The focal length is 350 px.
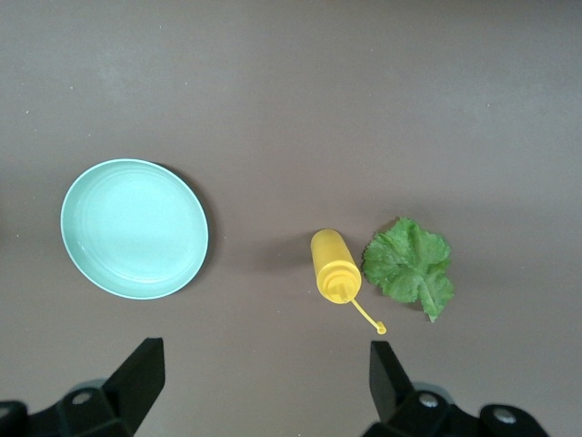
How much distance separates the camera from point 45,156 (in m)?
0.470

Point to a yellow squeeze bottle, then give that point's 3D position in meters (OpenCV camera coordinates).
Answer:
[333, 264], at (0.042, 0.047, 0.372)

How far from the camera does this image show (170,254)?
500 millimetres

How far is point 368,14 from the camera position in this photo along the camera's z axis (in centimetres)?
43.1

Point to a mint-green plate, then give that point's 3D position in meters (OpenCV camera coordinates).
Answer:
[134,228], at (-0.223, 0.011, 0.491)

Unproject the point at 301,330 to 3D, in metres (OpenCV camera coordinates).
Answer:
(0.013, 0.171, 0.542)

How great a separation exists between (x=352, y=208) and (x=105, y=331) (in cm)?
42.0

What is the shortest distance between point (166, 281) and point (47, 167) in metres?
0.223

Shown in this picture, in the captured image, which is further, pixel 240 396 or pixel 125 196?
pixel 240 396

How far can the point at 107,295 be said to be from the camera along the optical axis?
0.523 m

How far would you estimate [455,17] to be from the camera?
0.433m

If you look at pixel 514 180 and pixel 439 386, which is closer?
pixel 514 180

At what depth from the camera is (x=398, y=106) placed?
18.07 inches

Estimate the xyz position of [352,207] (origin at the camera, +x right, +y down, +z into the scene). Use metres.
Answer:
(0.083, -0.018, 0.493)

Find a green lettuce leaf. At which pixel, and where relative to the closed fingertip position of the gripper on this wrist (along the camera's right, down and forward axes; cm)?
(411, 264), offset (18.1, 0.4, 34.2)

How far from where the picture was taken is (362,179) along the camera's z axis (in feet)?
1.586

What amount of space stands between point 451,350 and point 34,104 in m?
0.695

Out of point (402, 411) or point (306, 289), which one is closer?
point (402, 411)

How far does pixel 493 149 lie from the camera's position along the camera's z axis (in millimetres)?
475

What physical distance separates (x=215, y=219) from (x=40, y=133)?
0.839 ft
